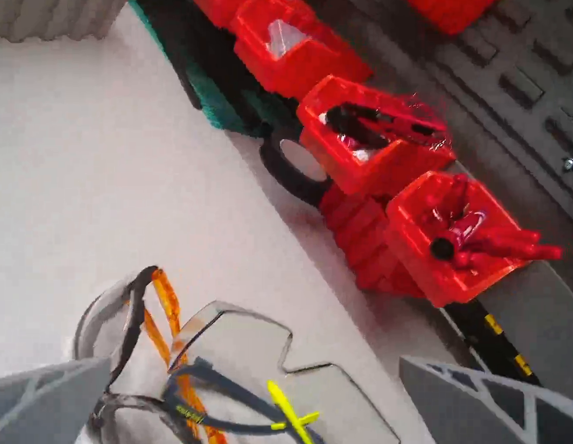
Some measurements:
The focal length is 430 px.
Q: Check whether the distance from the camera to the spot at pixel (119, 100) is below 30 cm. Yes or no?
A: no
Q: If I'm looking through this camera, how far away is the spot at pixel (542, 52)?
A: 45.5 cm
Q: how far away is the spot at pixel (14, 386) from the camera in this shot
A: 7.6 cm
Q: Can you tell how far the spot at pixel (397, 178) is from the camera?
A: 44.8 cm
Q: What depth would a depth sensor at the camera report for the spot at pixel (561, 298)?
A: 41.3 cm
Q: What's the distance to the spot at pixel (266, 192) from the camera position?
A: 49.8 cm
